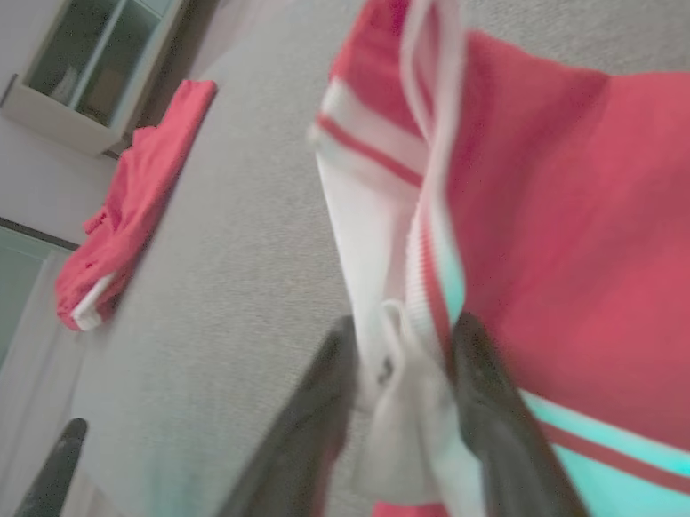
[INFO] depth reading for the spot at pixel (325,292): 22 centimeters
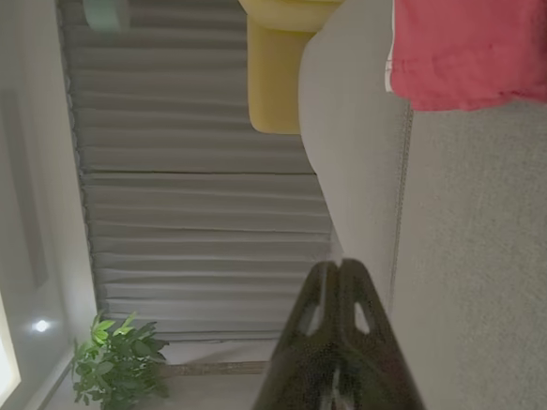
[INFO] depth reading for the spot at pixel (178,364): 375 centimeters
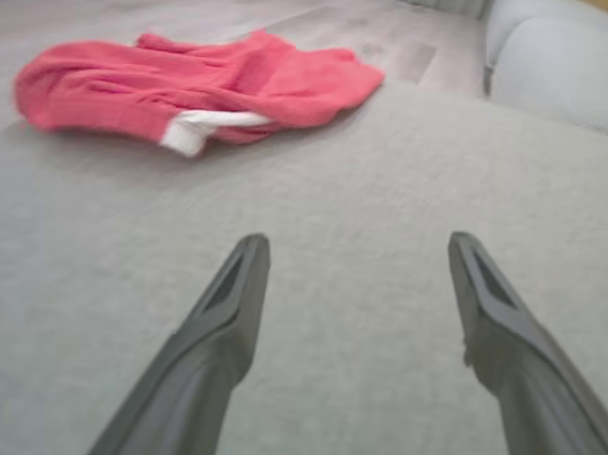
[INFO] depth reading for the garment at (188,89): 26 centimeters
